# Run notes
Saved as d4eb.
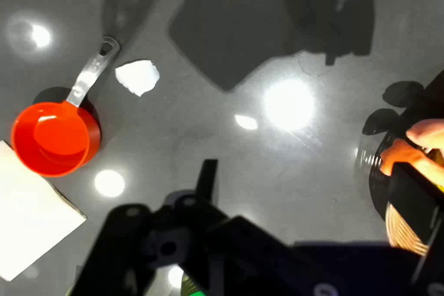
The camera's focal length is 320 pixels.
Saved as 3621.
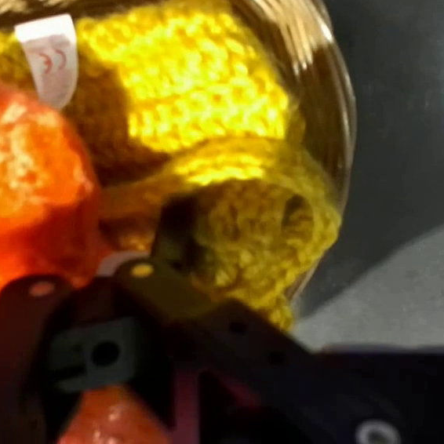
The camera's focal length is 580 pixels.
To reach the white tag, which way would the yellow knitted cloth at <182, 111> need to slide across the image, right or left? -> left
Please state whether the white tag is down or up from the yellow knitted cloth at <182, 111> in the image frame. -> up
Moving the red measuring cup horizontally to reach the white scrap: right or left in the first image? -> right
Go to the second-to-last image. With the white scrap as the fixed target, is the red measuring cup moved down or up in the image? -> up
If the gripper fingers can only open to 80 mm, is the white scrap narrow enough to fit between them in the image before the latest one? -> yes
